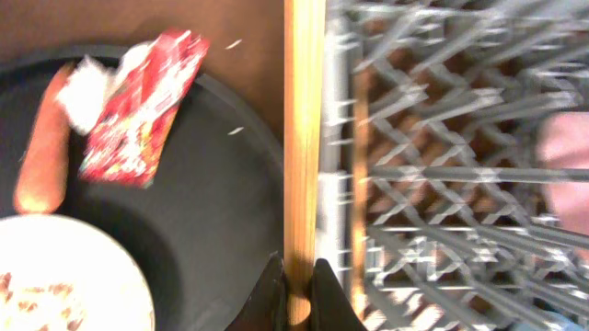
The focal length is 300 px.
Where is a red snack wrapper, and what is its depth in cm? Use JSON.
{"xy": [127, 134], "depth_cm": 24.2}
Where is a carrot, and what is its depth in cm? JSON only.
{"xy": [40, 192], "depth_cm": 23.8}
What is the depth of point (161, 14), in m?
0.277
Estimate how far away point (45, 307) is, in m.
0.250
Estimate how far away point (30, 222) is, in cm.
24.0
